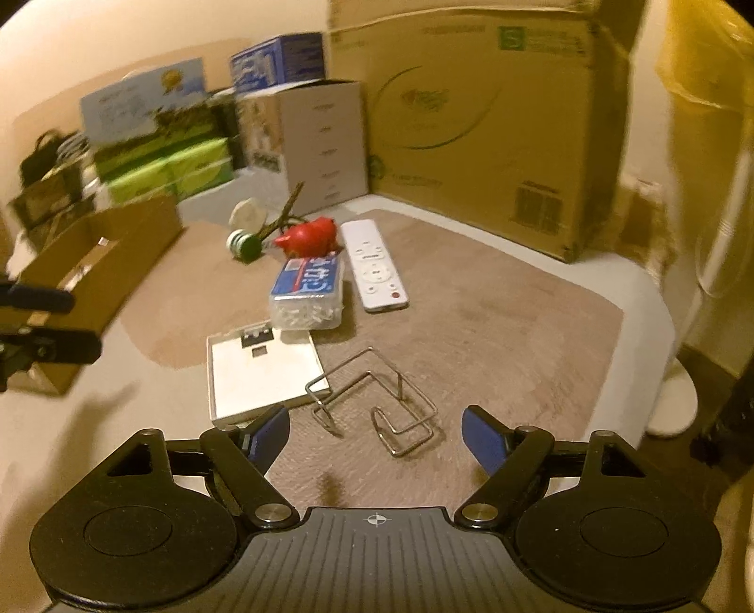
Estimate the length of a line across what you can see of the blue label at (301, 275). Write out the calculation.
Actual span ≈ 5.0 cm
Edges: (278, 276), (336, 274)
Span in pixels = √((336 − 278)² + (276 − 274)²) = 58 px
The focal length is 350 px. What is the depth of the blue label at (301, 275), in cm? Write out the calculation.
Depth = focal length × actual span / span in pixels = 350 × 5.0 / 58 = 30.2 cm
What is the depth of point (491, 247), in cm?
37.8
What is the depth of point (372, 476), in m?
0.191
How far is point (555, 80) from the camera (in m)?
0.242
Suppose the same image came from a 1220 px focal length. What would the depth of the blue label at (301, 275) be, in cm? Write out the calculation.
Depth = focal length × actual span / span in pixels = 1220 × 5.0 / 58 = 105.2 cm
